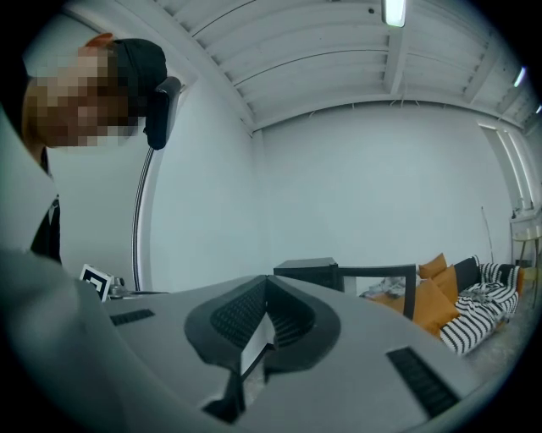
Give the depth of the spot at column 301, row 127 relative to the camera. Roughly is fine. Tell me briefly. The spot at column 301, row 127 appears at a camera distance of 132 centimetres.
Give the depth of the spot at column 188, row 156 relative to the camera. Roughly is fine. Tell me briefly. The spot at column 188, row 156 appears at a camera distance of 67 centimetres.
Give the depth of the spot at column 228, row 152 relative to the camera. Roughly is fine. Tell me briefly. The spot at column 228, row 152 appears at a camera distance of 105 centimetres.
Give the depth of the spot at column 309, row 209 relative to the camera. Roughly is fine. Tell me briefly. The spot at column 309, row 209 appears at a camera distance of 117 centimetres.
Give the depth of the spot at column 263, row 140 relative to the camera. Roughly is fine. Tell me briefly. The spot at column 263, row 140 appears at a camera distance of 150 centimetres.
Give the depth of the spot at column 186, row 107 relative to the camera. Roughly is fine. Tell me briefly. The spot at column 186, row 107 appears at a camera distance of 64 centimetres.
